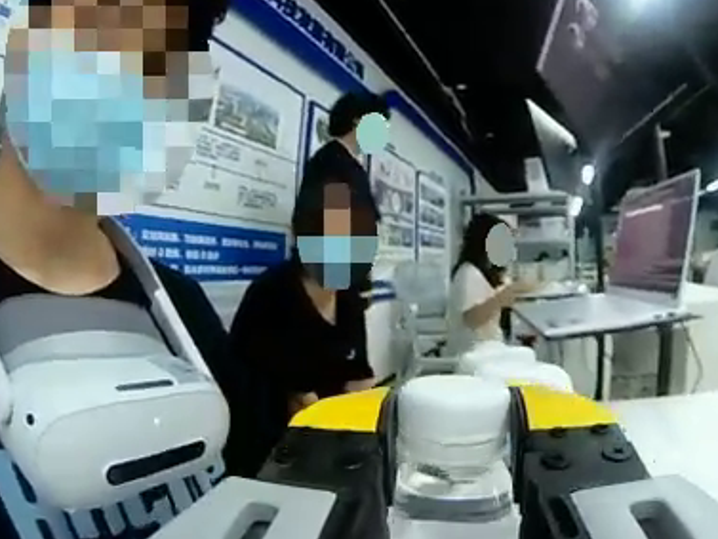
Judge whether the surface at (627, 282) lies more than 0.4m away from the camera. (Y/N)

Y

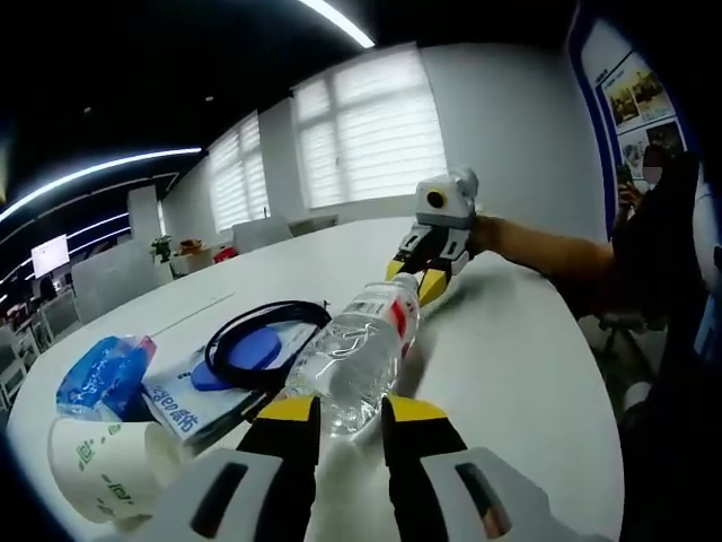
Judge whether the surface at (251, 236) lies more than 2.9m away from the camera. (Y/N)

N

